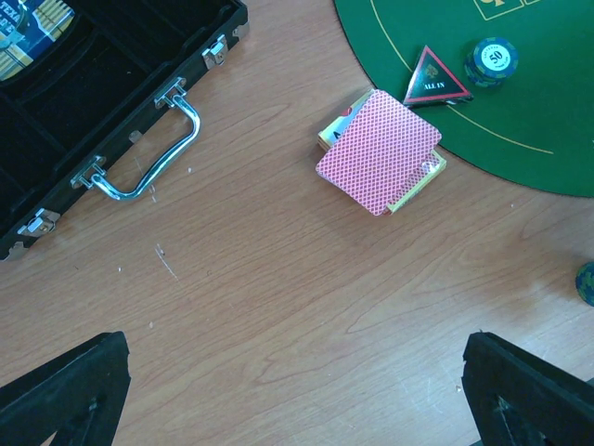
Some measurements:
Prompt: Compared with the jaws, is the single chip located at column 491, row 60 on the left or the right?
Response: right

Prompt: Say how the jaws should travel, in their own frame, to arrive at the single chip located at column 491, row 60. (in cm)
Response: right by 17.4; up by 6.9; forward by 28.2

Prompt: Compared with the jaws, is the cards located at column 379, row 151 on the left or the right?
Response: right

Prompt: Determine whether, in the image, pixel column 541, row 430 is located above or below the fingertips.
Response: below

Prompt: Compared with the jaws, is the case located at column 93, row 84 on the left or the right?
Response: left

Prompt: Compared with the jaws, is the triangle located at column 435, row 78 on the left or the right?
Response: right

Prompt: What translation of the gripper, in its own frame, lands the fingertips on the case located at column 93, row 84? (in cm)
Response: left by 18.2; up by 5.0; forward by 27.2

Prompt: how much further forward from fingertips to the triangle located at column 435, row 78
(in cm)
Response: 27.9

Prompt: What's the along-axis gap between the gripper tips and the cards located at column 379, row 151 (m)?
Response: 0.217

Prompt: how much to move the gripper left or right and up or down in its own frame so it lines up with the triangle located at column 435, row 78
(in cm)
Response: right by 12.6; up by 5.4

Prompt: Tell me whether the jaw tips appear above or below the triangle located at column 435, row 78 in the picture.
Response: below

